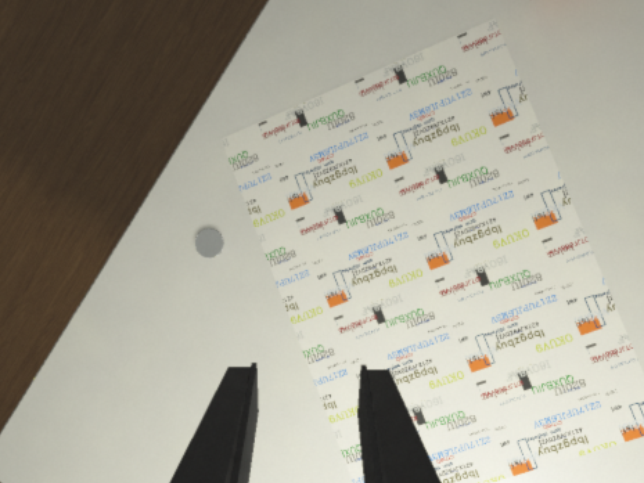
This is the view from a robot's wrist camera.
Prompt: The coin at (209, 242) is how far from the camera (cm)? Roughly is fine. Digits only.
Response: 38

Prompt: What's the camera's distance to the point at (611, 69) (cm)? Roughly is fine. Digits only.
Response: 34

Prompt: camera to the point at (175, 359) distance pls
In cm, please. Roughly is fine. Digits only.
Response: 39

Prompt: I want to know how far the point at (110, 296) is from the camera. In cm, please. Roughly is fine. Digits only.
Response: 39

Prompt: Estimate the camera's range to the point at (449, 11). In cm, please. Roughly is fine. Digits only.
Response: 36

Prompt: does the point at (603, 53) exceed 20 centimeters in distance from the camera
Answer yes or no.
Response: Yes.

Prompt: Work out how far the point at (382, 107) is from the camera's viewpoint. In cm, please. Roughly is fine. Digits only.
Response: 36

